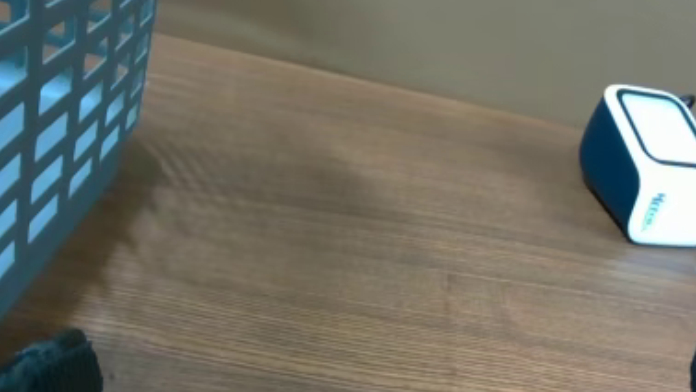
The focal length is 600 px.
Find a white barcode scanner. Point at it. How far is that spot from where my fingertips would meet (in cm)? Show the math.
Where the fingertips would meet: pixel (393, 362), depth ≈ 9.5 cm
White barcode scanner: pixel (658, 179), depth ≈ 45.4 cm
Forward = object depth - fingertip depth = 45.4 - 9.5 = 35.9 cm
Right of the fingertips ≈ 19.8 cm
Down from the fingertips ≈ -1.2 cm
Total distance = √(forward² + right² + down²) = √(35.9² + 19.8² + (-1.2)²) = 41.0 cm
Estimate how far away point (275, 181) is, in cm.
43.3
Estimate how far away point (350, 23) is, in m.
0.60
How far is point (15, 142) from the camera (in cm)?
22.3
